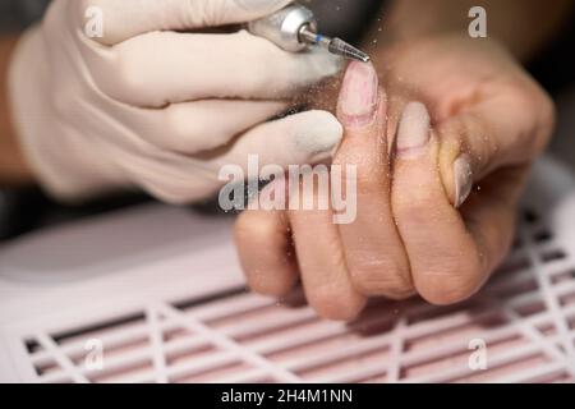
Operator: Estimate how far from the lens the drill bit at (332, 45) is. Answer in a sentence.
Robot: From the viewpoint of this photo, the drill bit at (332, 45) is 30.0 cm away.
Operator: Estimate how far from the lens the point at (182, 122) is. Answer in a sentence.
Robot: From the viewpoint of this photo, the point at (182, 122) is 33.0 cm away.
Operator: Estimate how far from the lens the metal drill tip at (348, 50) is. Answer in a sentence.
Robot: From the viewpoint of this photo, the metal drill tip at (348, 50) is 29.8 cm away.
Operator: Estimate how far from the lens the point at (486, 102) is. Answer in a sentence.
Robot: From the viewpoint of this photo, the point at (486, 102) is 34.6 cm away.
